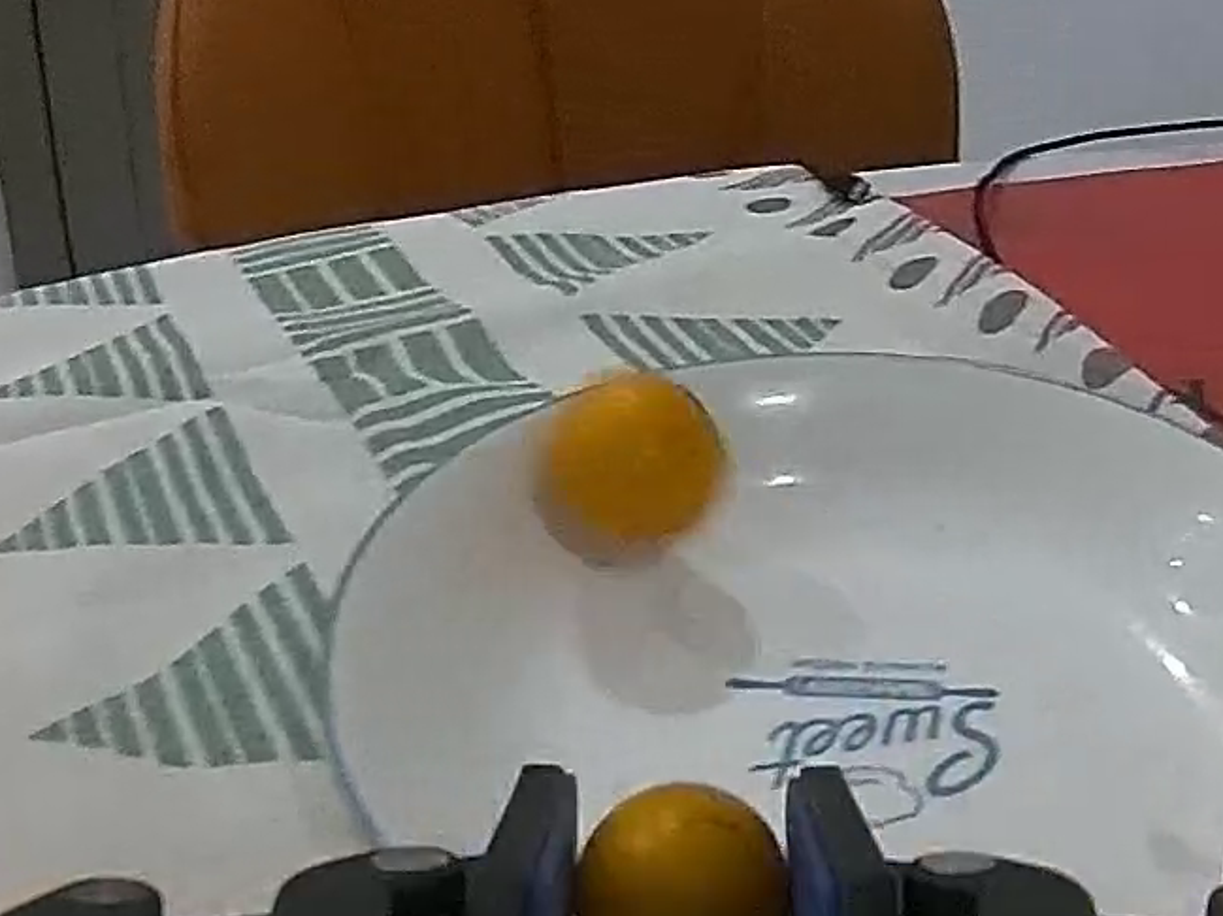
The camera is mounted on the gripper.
Which side of the image would the plate at pixel (1054, 624) move toward on its way to the orange at pixel (624, 455), the left or the right?
Options: right | left
Answer: left
Quick check: is the orange at pixel (624, 455) too wide for fingers that open to 30 mm?
Options: Yes | No
Answer: Yes
If the robot picked up the plate at pixel (1054, 624) and carried it over to the orange at pixel (624, 455), would it move up or down in the image?
Options: down | up
Answer: up
